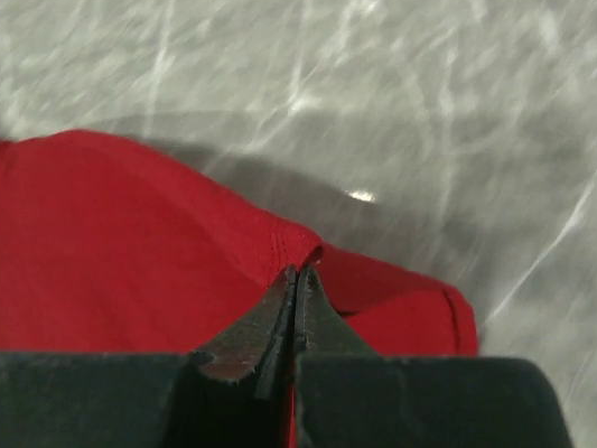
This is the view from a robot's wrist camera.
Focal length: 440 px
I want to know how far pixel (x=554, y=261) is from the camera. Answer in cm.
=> 21.8
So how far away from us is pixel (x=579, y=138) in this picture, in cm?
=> 21.2
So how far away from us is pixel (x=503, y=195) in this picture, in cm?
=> 22.8
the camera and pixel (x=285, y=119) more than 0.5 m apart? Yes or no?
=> no
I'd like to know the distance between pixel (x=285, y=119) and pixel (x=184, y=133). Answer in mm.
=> 82
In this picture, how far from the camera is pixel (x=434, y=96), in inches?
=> 9.5
